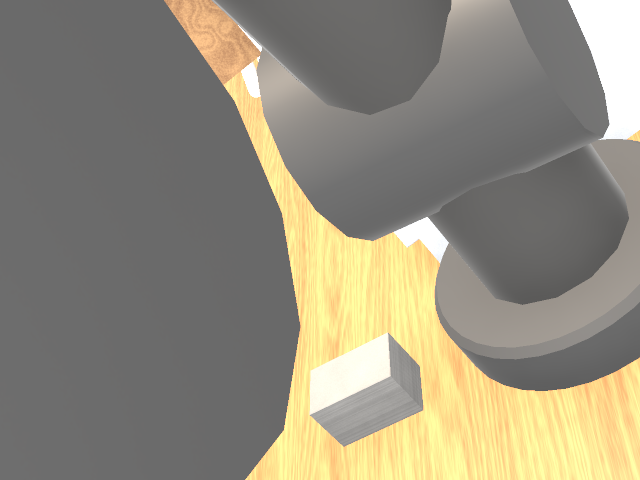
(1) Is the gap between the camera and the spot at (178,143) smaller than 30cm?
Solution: yep
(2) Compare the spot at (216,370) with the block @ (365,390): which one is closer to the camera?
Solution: the spot at (216,370)
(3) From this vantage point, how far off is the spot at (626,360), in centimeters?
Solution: approximately 50.7cm
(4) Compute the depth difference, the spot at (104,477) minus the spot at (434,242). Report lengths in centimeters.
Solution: approximately -48.5cm
